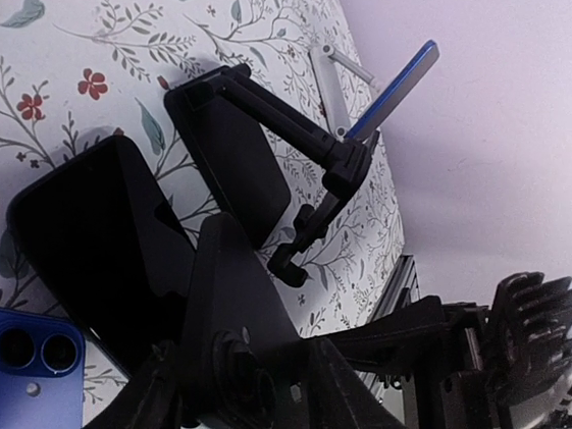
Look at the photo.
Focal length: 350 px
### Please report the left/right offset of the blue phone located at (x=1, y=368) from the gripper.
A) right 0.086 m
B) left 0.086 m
B

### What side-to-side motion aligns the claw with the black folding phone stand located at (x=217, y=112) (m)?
left 0.018 m

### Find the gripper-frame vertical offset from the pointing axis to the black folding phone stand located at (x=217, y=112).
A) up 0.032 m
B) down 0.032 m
A

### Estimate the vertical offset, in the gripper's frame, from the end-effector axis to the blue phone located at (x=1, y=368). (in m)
down 0.012 m

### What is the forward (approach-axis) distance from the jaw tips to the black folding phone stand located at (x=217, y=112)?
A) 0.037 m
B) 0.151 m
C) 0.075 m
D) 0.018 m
B

